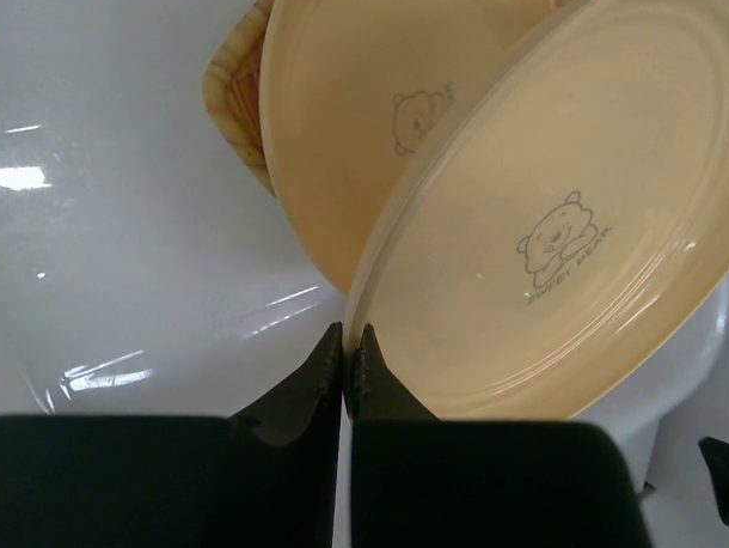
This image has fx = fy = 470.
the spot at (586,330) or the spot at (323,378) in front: The spot at (323,378)
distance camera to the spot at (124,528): 3.0 cm
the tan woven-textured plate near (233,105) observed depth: 19.1 cm
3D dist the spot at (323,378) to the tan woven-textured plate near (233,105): 13.8 cm
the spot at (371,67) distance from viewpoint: 21.6 cm
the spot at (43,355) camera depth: 21.1 cm
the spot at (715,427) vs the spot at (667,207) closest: The spot at (667,207)
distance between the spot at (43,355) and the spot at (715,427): 69.6 cm
